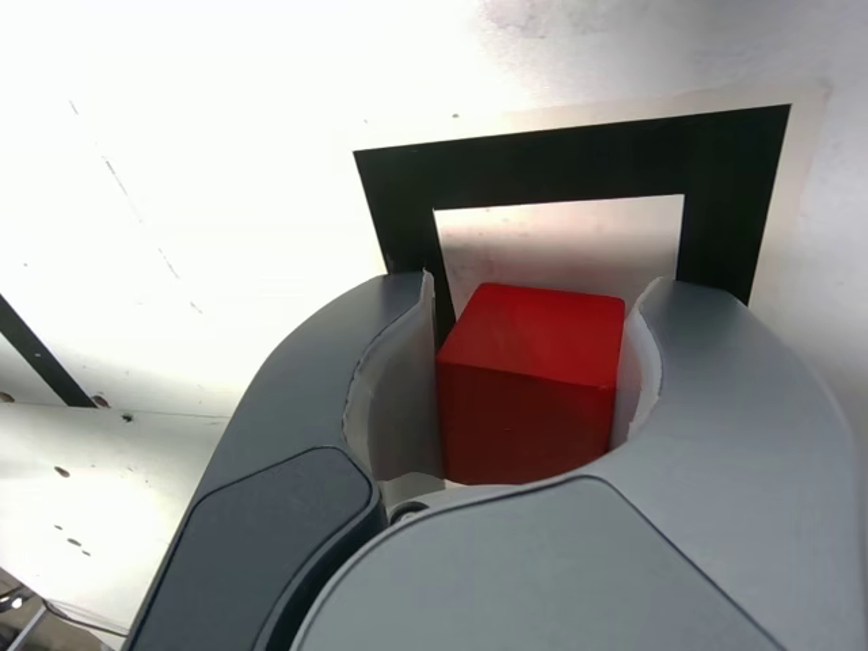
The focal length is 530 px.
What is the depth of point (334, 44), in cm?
12.0
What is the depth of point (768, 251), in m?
0.127
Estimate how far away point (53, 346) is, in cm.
22.7
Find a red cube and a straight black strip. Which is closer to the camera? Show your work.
Red cube: pixel (529, 356), depth ≈ 12.2 cm
Straight black strip: pixel (64, 389), depth ≈ 24.9 cm
Compare the depths: 12.2 < 24.9
Answer: red cube
